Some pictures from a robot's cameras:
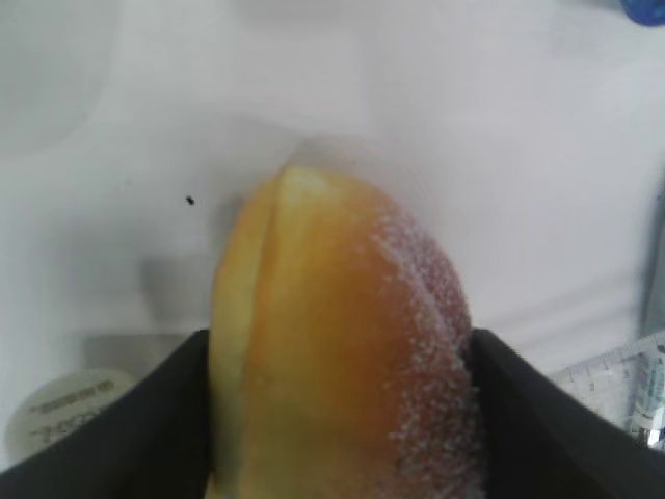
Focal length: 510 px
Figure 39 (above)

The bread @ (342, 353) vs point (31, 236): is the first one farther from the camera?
nope

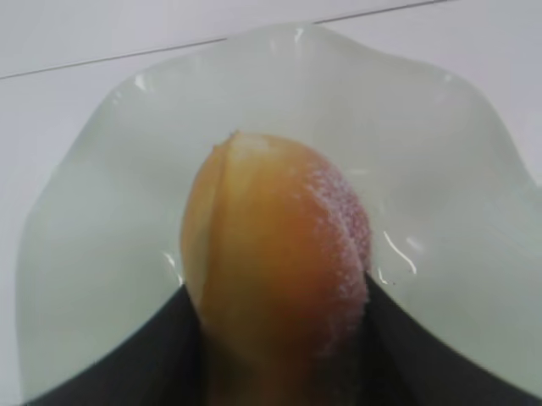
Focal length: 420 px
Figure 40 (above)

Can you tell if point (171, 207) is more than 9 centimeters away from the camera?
yep

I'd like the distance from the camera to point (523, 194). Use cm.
approx. 18.7 centimeters

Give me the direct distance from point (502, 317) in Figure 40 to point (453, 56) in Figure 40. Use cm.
approx. 12.5 centimeters

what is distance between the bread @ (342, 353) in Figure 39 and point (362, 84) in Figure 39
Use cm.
approx. 6.3 centimeters

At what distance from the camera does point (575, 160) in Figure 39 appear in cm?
approx. 12.9 centimeters

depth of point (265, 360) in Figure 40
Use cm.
approx. 8.5 centimeters

